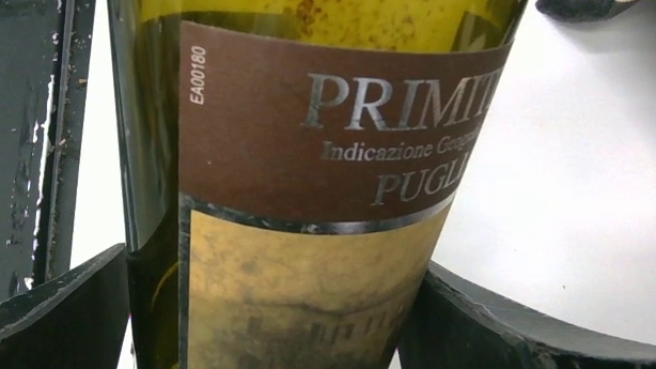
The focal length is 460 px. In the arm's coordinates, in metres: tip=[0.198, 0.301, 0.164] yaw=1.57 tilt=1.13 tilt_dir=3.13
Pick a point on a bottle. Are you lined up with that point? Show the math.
Bottle: pixel (310, 52)
Spot straight below the gripper: (257, 251)
Gap right in the image ~ 0.006 m
Gap up in the image ~ 0.014 m
Image right, in the arm's axes = (cos(yaw), sin(yaw)) = (cos(1.57), sin(1.57)) = (0.001, 1.000)
Image up, in the arm's axes = (-sin(yaw), cos(yaw)) = (-1.000, 0.001)
Move = gap right * image right + gap up * image up = 0.006 * (0.001, 1.000) + 0.014 * (-1.000, 0.001) = (-0.014, 0.006) m
Goal = tip + move = (0.198, 0.301) + (-0.014, 0.006) = (0.184, 0.307) m
Distance to move = sqrt((-0.014)**2 + 0.006**2) = 0.015 m
Lined up (within 0.02 m)? 0.015 < 0.02, so yes
